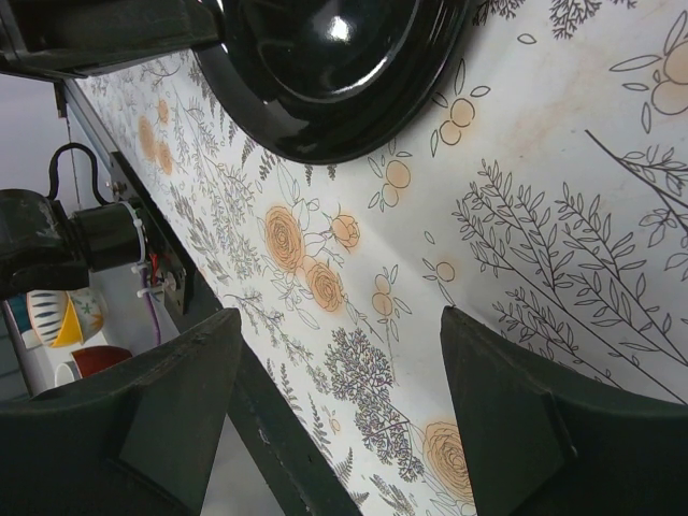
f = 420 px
The horizontal offset in the image from the tool tip to the plate at (320, 80) is 9 mm to the left.
Ignoring sideways offset, the plate at (320, 80) is ahead of the fingertips along the tool axis by 89 mm.
